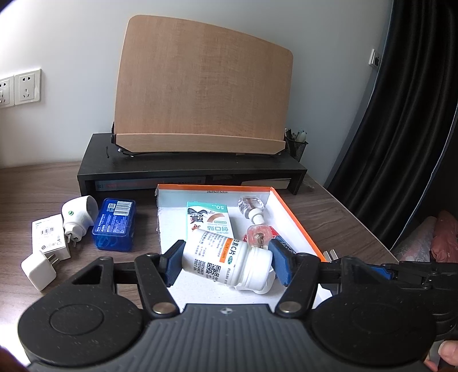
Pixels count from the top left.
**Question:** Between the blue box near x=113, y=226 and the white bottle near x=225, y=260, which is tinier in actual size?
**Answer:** the white bottle

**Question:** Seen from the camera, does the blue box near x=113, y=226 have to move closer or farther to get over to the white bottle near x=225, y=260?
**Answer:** closer

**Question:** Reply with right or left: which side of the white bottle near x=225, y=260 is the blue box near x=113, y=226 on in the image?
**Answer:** left

